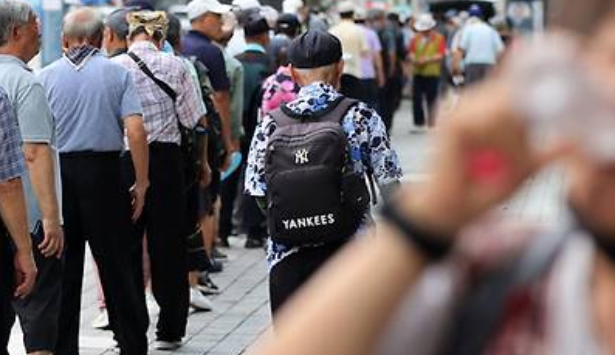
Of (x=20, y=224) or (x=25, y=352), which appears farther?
(x=25, y=352)

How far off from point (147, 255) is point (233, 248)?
463 cm

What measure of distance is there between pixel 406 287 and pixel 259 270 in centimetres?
1235

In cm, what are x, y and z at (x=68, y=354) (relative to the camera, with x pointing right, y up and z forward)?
(-114, -84, 994)

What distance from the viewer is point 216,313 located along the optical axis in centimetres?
1239

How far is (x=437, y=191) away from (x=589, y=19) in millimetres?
247

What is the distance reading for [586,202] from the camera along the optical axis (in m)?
1.98

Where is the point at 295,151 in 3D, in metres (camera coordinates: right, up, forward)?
(-0.04, 0.09, 7.38)

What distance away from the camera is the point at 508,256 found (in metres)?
2.19

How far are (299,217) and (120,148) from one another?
2664mm

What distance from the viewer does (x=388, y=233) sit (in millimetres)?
2131

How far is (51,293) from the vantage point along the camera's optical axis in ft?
30.3

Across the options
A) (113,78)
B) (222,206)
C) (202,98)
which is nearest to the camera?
(113,78)

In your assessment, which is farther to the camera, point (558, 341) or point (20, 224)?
point (20, 224)

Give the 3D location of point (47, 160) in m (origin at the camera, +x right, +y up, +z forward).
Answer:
(-1.08, 0.07, 8.63)

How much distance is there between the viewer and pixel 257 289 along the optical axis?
13.4 m

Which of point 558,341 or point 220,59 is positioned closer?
point 558,341

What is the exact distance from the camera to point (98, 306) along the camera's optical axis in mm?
12646

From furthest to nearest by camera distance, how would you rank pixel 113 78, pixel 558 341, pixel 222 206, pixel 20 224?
pixel 222 206 > pixel 113 78 > pixel 20 224 > pixel 558 341

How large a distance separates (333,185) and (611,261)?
5.29 m

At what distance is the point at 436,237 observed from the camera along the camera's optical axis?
2.08 metres

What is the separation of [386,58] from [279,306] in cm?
2191

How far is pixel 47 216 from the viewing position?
862 centimetres
